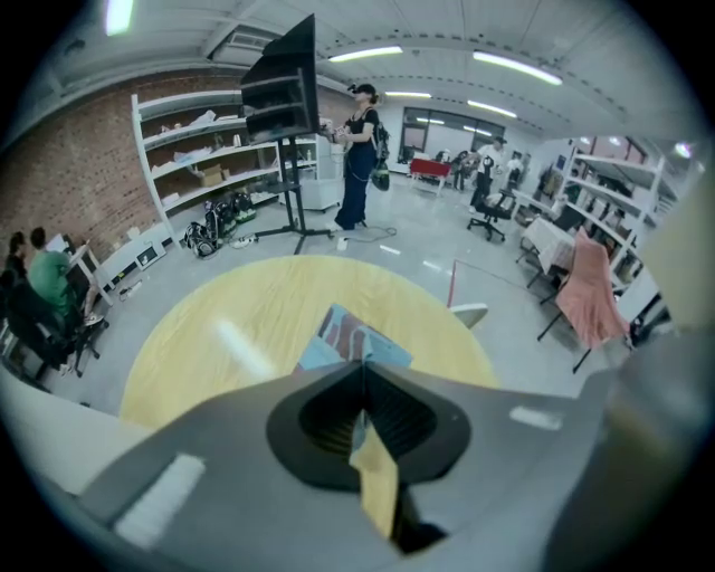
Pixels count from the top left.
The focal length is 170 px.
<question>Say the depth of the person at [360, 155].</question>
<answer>Its depth is about 144.0 centimeters.</answer>
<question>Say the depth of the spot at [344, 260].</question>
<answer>Its depth is about 35.5 centimeters.</answer>
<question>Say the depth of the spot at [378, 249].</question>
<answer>Its depth is about 170.2 centimeters.</answer>
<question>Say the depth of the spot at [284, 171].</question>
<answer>Its depth is about 135.3 centimeters.</answer>
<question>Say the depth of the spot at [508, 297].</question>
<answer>Its depth is about 129.8 centimeters.</answer>
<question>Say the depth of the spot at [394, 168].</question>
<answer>Its depth is about 552.0 centimeters.</answer>
